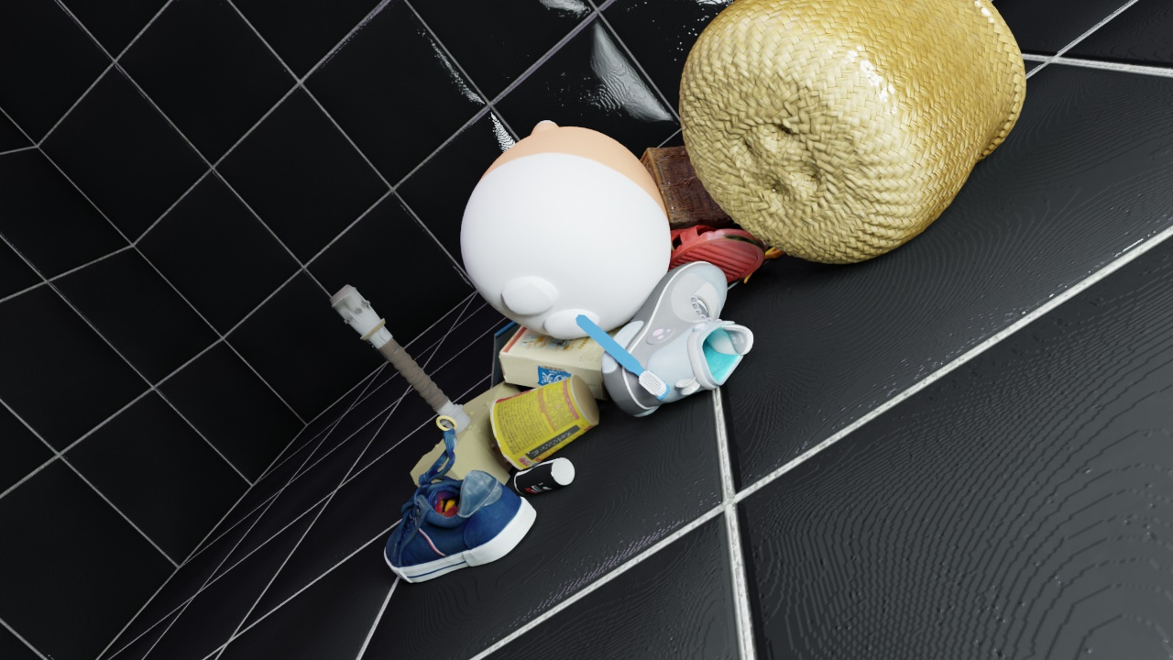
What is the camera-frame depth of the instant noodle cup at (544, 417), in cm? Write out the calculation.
Edges: (495, 440), (597, 405)
Real size across the line of sight ≈ 13.5 cm
Size in pixels = √((597 − 495)² + (440 − 405)²) = 108 px
Focal length ≈ 840 px
Distance = focal length × real size / size in pixels = 840 × 13.5 / 108 = 105.0 cm
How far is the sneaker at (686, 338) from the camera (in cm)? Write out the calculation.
Edges: (721, 270), (611, 400)
Real size across the line of sight ≈ 19.1 cm
Size in pixels = √((721 − 611)² + (400 − 270)²) = 170 px
Distance = focal length × real size / size in pixels = 840 × 19.1 / 170 = 94.4 cm
